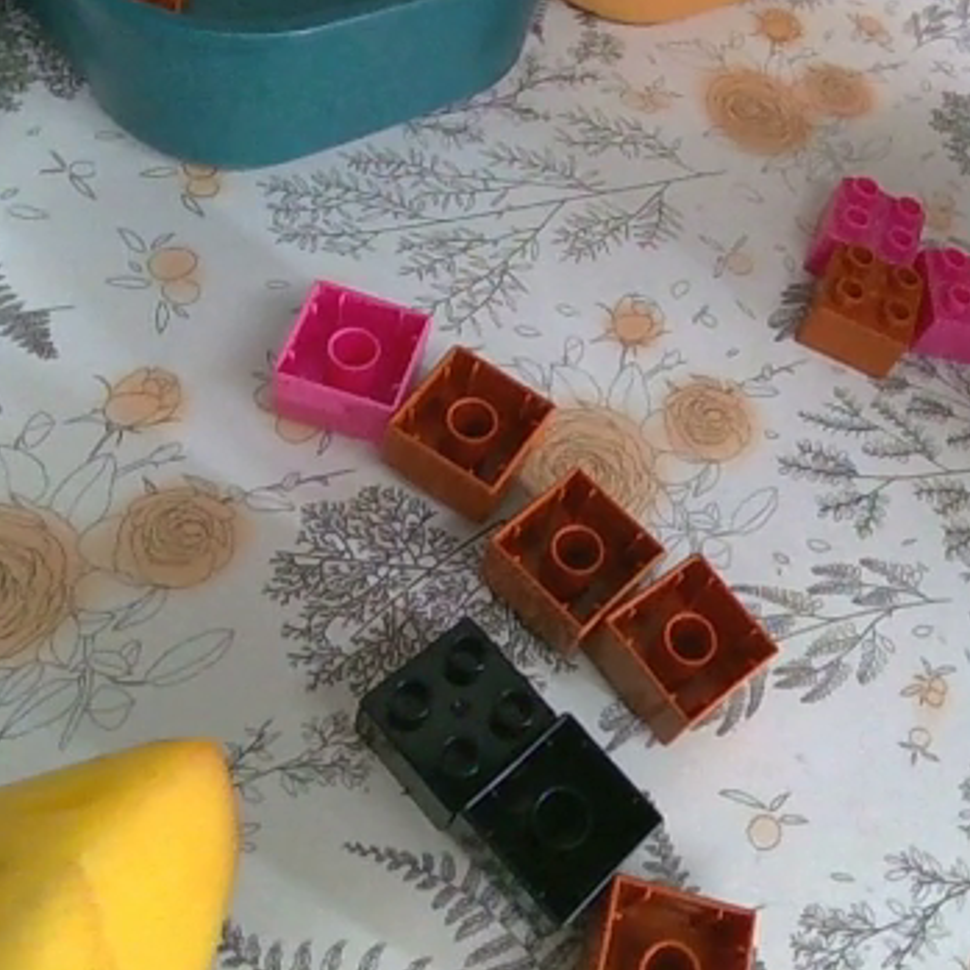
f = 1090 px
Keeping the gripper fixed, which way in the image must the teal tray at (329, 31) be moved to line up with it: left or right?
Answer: right
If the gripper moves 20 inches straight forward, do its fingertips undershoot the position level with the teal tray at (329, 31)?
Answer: no
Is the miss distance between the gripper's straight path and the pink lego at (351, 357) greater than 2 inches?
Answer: yes
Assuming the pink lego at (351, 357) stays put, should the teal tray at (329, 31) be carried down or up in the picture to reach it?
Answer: down
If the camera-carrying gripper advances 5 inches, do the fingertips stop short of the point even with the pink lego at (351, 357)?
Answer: yes
